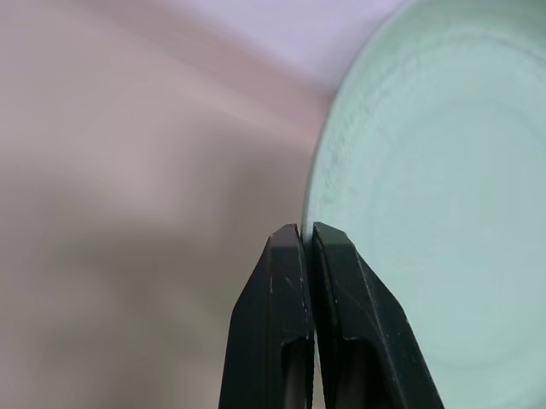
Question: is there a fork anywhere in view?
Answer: no, there's no fork in view.

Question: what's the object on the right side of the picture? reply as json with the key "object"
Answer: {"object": "plate"}

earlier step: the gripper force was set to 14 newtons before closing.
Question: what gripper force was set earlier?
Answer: 14 newtons

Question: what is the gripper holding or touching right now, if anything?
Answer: the rim of a pale green plate

Question: closer one? the spot at pixel <373, 318> / the spot at pixel <451, 315>
Answer: the spot at pixel <373, 318>

